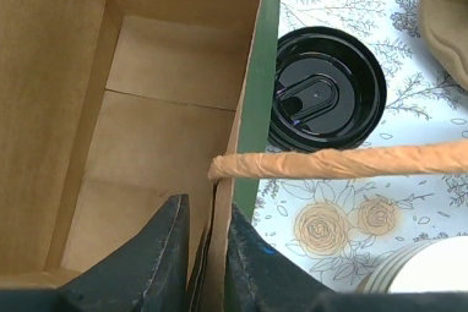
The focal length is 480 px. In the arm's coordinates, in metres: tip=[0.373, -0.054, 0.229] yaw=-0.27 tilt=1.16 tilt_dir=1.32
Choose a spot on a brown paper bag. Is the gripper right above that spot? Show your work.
Brown paper bag: pixel (41, 14)
Where the gripper would land: (221, 257)
Error right in the image ≈ -0.092 m
Error up in the image ≈ 0.118 m
Image right, in the arm's axes = (cos(yaw), sin(yaw)) = (cos(-0.27), sin(-0.27)) = (0.964, -0.267)
Image up, in the arm's axes = (-sin(yaw), cos(yaw)) = (0.267, 0.964)
Move = error right × image right + error up × image up = -0.092 × (0.964, -0.267) + 0.118 × (0.267, 0.964) = (-0.057, 0.138) m
Goal = tip + move = (0.373, -0.054) + (-0.057, 0.138) = (0.316, 0.084) m
Distance to move = √((-0.057)² + 0.138²) = 0.149 m
Lined up (within 0.02 m)? 0.149 ≥ 0.02, so no
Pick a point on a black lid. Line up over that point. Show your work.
Black lid: pixel (330, 81)
Where the gripper would land: (221, 257)
Error right in the image ≈ 0.080 m
Error up in the image ≈ 0.122 m
Image right, in the arm's axes = (cos(yaw), sin(yaw)) = (cos(-0.27), sin(-0.27)) = (0.964, -0.267)
Image up, in the arm's axes = (-sin(yaw), cos(yaw)) = (0.267, 0.964)
Move = error right × image right + error up × image up = 0.080 × (0.964, -0.267) + 0.122 × (0.267, 0.964) = (0.110, 0.096) m
Goal = tip + move = (0.373, -0.054) + (0.110, 0.096) = (0.483, 0.042) m
Distance to move = √(0.110² + 0.096²) = 0.146 m
Lined up before the move (within 0.02 m)? 0.146 ≥ 0.02, so no
